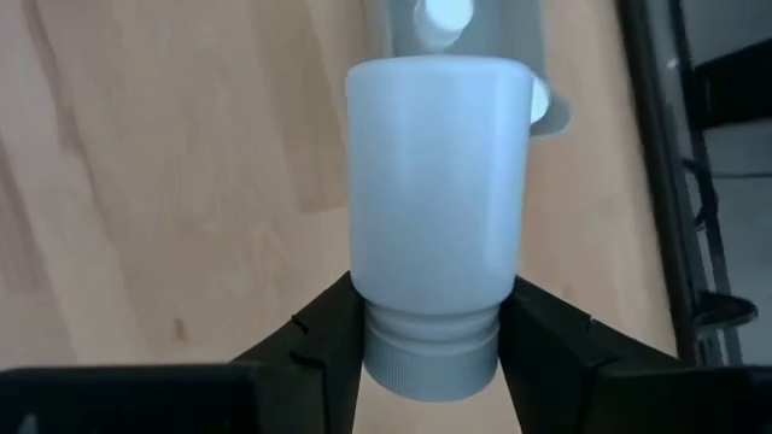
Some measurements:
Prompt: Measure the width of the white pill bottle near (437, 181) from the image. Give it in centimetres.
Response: That'd be about 3.6 cm.

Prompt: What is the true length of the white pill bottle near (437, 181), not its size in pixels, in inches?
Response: Approximately 2.8 in.

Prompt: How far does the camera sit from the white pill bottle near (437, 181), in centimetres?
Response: Roughly 7.1 cm from the viewpoint.

